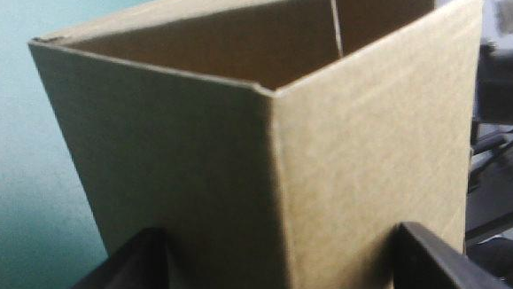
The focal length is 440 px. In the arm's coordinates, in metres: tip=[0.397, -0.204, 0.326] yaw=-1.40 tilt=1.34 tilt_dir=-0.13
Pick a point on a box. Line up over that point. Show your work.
Box: pixel (352, 173)
Spot straight below the gripper: (282, 256)
Error right in the image ≈ -0.019 m (measured in the arm's xy plane; from this camera angle, the point appears right of the landing spot)
Error up in the image ≈ -0.004 m
Image right, in the arm's axes = (cos(yaw), sin(yaw)) = (cos(-1.40), sin(-1.40)) = (0.170, -0.985)
Image up, in the arm's axes = (-sin(yaw), cos(yaw)) = (0.985, 0.170)
Move = error right × image right + error up × image up = -0.019 × (0.170, -0.985) + (-0.004) × (0.985, 0.170) = (-0.007, 0.018) m
Goal = tip + move = (0.397, -0.204) + (-0.007, 0.018) = (0.390, -0.186) m
Distance to move = √((-0.007)² + 0.018²) = 0.019 m
Lined up already (within 0.02 m)? 0.019 < 0.02, so yes
